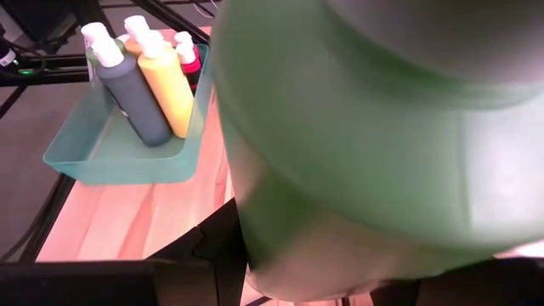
Which lies at the greater depth: the spot at pixel 166,111 or the spot at pixel 98,45?
A) the spot at pixel 98,45
B) the spot at pixel 166,111
B) the spot at pixel 166,111

In this photo, does the spot at pixel 30,190 lie less than 910 mm from the point the shot was taken from?
A) Yes
B) No
A) Yes

Compute the norm of the vector from the spot at pixel 166,111 to the spot at pixel 30,190.
A) 230 mm
B) 464 mm
A) 230 mm

